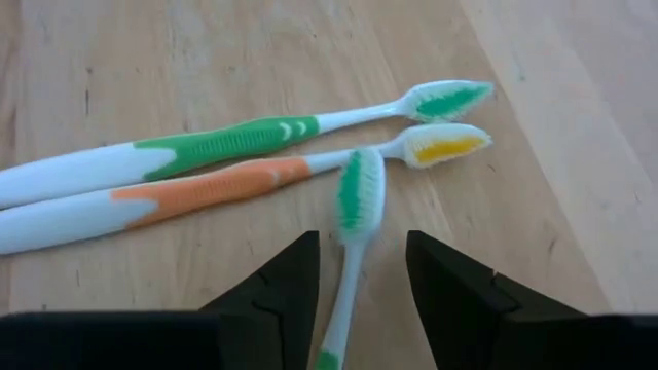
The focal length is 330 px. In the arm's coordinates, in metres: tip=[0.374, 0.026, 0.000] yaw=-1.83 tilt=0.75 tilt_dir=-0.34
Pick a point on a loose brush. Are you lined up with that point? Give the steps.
Loose brush: pixel (354, 222)
Where the gripper would land if lowered straight down: (362, 243)
Offset right in the picture ≈ -0.005 m
Offset up in the picture ≈ 0.003 m
Picture right, in the arm's axes = (cos(yaw), sin(yaw)) = (cos(-1.83), sin(-1.83)) = (-0.256, -0.967)
Picture up, in the arm's axes = (-sin(yaw), cos(yaw)) = (0.967, -0.256)
Move = offset right · picture right + offset up · picture up = -0.005 · (-0.256, -0.967) + 0.003 · (0.967, -0.256) = (0.004, 0.004) m
Goal = tip + move = (0.374, 0.026) + (0.004, 0.004) = (0.378, 0.030) m
Length of the move = √(0.004² + 0.004²) = 0.006 m
Lined up (within 0.02 m)? 0.006 < 0.02, so yes
